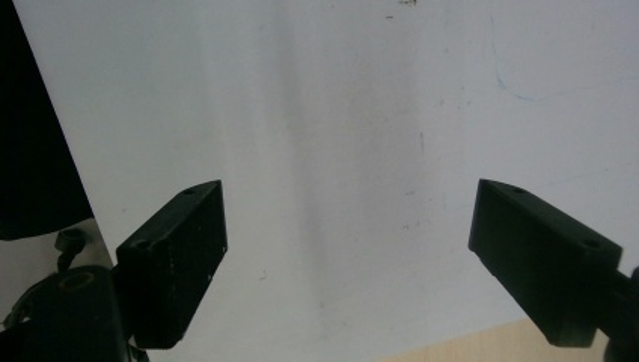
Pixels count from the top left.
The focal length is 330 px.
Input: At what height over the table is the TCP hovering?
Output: I'd estimate 0.126 meters.
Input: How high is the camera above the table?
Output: The camera is at 0.231 meters.
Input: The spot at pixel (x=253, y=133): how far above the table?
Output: Its height is 0.000 meters.
